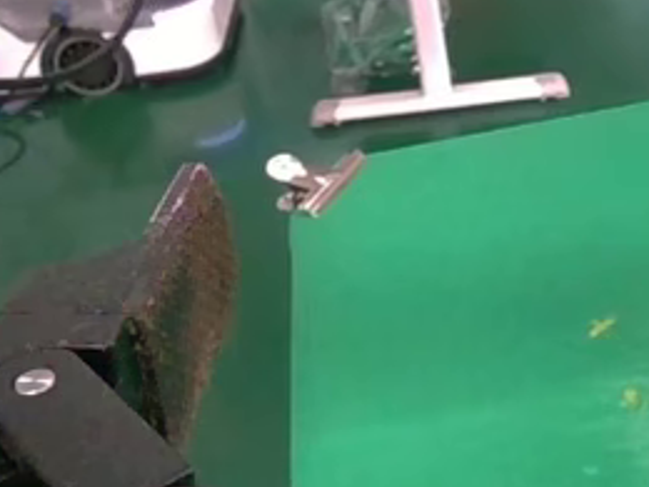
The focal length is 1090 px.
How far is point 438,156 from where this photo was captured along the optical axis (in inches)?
30.34

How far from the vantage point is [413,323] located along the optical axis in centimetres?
64.6

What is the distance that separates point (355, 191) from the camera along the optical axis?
753 mm

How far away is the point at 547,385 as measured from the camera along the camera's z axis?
1.932ft

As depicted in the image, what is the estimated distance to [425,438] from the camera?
57.8cm

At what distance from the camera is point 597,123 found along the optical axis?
0.776 metres

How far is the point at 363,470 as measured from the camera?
1.863 feet

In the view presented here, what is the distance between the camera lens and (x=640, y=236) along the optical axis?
0.671m

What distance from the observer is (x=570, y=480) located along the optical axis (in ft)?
1.774
